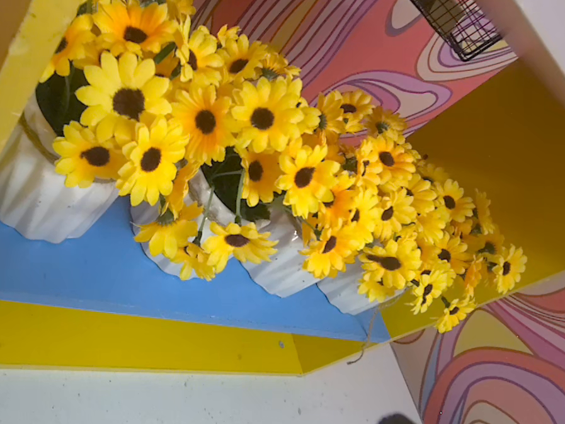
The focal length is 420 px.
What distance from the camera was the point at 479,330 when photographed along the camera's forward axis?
2.861ft

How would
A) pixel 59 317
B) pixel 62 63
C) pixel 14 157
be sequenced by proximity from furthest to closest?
pixel 59 317 > pixel 14 157 > pixel 62 63

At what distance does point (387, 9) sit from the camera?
27.07 inches

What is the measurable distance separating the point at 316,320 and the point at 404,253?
163 millimetres

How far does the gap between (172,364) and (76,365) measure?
0.376 ft

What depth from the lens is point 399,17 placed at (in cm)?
70.8

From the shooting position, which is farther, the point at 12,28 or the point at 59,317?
the point at 59,317

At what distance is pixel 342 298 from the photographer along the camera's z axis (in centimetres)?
49.0

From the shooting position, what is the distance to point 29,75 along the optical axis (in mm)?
117

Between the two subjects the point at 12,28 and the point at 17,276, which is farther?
the point at 17,276

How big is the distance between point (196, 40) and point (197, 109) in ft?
0.12

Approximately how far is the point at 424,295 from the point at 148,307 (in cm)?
21.2

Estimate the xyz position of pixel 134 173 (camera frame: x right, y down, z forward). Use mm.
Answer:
(-64, -16, 175)

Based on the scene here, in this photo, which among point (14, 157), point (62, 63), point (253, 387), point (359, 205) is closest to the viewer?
point (62, 63)

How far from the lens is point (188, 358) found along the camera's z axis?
47.6cm

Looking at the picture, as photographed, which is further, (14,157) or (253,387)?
(253,387)

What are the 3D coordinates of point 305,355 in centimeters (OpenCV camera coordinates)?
(2.3, 18.5, 62.3)

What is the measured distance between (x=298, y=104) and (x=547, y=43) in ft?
0.38

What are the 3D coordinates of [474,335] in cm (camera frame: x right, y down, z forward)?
(31.6, 20.2, 87.5)

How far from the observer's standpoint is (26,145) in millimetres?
205

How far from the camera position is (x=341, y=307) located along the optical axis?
501 millimetres

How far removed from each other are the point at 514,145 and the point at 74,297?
1.535 ft

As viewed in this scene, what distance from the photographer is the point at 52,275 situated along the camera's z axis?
248 mm
